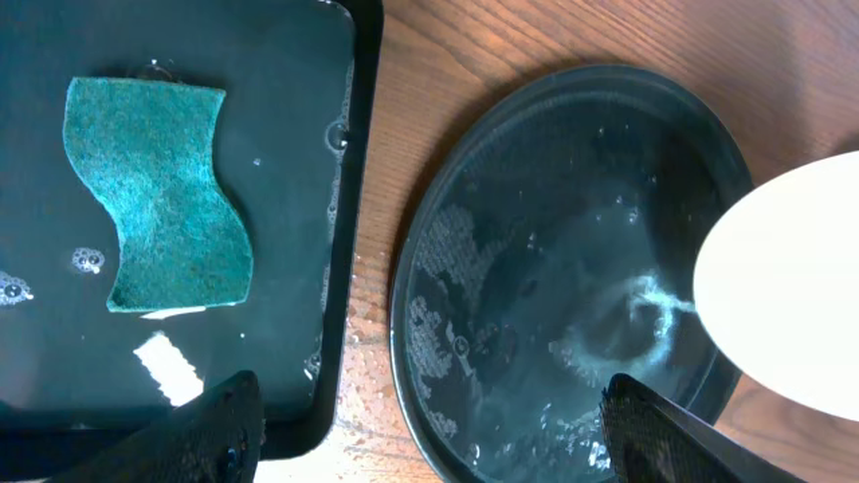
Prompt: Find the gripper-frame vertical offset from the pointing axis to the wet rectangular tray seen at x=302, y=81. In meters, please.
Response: Up by 0.045 m.

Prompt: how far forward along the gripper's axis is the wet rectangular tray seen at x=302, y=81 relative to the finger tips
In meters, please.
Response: 0.202 m.

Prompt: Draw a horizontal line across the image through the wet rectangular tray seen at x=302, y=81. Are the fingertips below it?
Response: Yes.

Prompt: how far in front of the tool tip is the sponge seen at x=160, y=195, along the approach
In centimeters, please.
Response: 12.9 cm.

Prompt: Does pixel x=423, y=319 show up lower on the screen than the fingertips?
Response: No.

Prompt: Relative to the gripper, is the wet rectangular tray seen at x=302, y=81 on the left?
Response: Yes.

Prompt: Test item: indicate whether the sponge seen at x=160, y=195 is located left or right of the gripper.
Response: Left.

